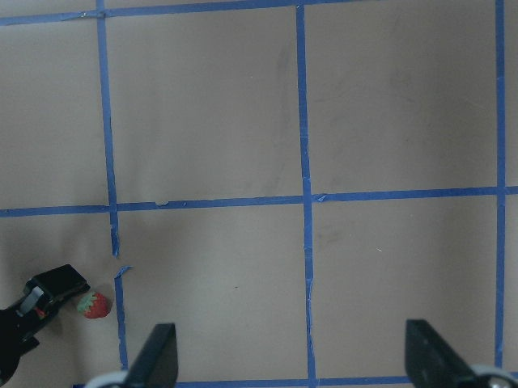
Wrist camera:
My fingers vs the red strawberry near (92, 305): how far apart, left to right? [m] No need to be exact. Maybe 0.22 m left.
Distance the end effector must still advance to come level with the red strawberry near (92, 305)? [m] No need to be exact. It's 0.28 m.
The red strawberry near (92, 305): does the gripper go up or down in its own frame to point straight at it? Shift down.
